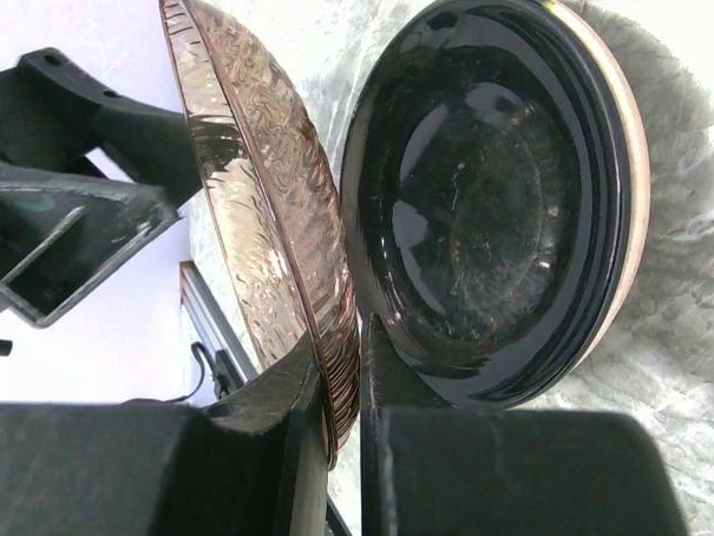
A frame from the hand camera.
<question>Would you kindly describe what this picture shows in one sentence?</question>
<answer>A gripper holds a brownish, see-through ribbed dish by its edge next to a glossy black plate with a tan outer edge on a grey marbled surface.</answer>
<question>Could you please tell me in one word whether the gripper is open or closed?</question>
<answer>Closed</answer>
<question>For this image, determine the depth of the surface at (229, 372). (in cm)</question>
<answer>55.0</answer>
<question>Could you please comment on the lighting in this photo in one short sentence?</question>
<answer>The scene is brightly lit, with shiny reflections on some surfaces.</answer>
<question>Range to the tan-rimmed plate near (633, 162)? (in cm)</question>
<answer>11.4</answer>
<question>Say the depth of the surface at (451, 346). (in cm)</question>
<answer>18.9</answer>
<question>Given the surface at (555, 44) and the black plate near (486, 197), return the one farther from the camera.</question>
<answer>black plate near (486, 197)</answer>
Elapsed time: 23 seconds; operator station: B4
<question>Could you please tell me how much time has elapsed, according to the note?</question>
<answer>23 seconds</answer>
